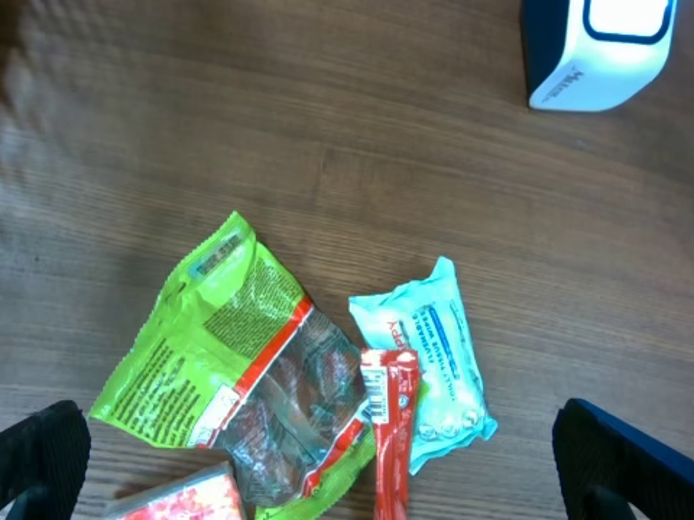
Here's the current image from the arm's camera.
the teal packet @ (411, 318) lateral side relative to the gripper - Right
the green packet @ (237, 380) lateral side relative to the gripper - Left
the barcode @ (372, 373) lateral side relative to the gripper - Right
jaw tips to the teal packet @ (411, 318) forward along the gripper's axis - 0.186 m
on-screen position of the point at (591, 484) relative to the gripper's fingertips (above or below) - Below
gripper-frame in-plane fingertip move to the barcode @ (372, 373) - Right 0.029 m; down 0.111 m
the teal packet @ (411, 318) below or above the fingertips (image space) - Above
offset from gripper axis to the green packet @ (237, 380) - Left 0.048 m; down 0.104 m
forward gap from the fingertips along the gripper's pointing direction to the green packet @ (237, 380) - 0.136 m
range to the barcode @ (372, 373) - 0.280 m
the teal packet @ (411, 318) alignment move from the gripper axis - Right 0.057 m; down 0.095 m
